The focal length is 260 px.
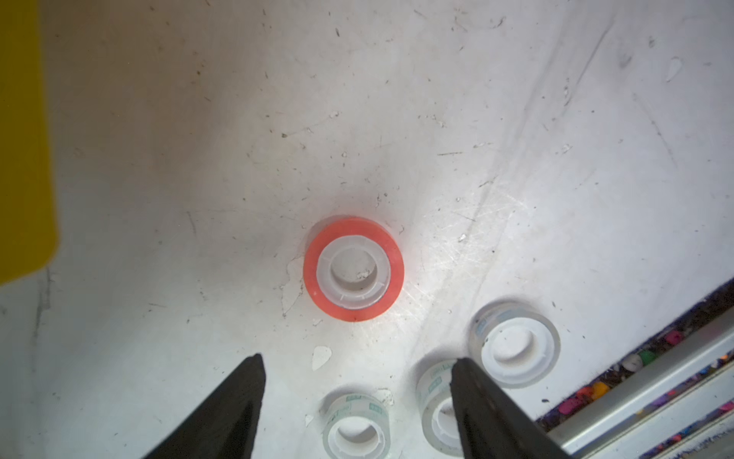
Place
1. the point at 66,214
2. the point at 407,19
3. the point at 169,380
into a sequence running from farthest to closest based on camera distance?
the point at 169,380, the point at 66,214, the point at 407,19

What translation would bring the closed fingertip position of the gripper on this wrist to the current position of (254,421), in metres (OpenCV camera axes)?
(-0.036, 0.010, -0.009)

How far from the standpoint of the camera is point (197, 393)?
16.9cm

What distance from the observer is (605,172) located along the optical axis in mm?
130

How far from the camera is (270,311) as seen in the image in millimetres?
154

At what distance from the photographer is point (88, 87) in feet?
0.427

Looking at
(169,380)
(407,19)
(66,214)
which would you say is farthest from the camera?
(169,380)

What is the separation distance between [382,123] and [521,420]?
0.118 metres

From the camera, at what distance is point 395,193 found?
0.136 m

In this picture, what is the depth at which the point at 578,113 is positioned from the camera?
0.125 meters

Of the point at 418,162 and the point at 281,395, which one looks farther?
the point at 281,395

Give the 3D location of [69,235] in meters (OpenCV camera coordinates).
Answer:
(-0.167, 0.005, 0.148)

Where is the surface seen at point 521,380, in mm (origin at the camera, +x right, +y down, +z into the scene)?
(93, 84, 149)

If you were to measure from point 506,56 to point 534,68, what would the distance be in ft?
0.047

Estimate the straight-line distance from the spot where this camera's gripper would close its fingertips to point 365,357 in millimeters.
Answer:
68

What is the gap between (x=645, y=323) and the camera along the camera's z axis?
14.7cm

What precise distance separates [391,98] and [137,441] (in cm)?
26.8

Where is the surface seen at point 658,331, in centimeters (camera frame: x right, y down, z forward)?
(17.1, 5.7, 14.8)

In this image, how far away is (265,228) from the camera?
143mm

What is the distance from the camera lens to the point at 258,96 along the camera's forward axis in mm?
128

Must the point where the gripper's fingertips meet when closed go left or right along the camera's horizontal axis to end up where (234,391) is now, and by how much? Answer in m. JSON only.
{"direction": "left", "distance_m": 0.036}

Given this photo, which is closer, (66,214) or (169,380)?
(66,214)

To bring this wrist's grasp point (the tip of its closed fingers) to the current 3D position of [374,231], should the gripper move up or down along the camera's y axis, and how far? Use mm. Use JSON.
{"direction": "up", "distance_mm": 48}

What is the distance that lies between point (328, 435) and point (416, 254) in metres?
0.116

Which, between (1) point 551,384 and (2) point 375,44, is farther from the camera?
(1) point 551,384

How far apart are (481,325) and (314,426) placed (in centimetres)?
12.5

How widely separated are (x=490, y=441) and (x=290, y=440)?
0.152 m
